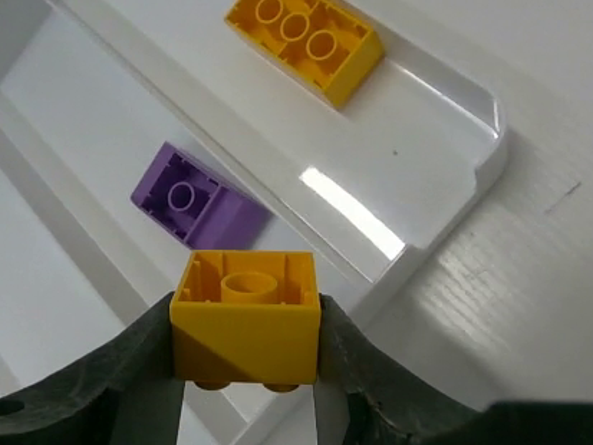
Question: Would the NumPy slice img[:, :img.shape[1] // 2] include the purple brick near x=187, y=198?
Answer: yes

Question: With y pointing up, when moving the mouse from the yellow brick near x=244, y=310 to the purple brick near x=187, y=198, is the vertical offset negative or positive?
Answer: positive

Question: If you crop this photo a little at a time from the top edge, which of the yellow brick near x=244, y=310 or the purple brick near x=187, y=198 gets cut off first?
Answer: the purple brick

Question: Would the purple brick near x=187, y=198 sit on the right once the photo is rotated through 180 degrees?
Answer: yes

Question: If the yellow brick near x=244, y=310 and the purple brick near x=187, y=198 were towed in a line straight toward the camera, would the purple brick near x=187, y=198 be in front?
Answer: no

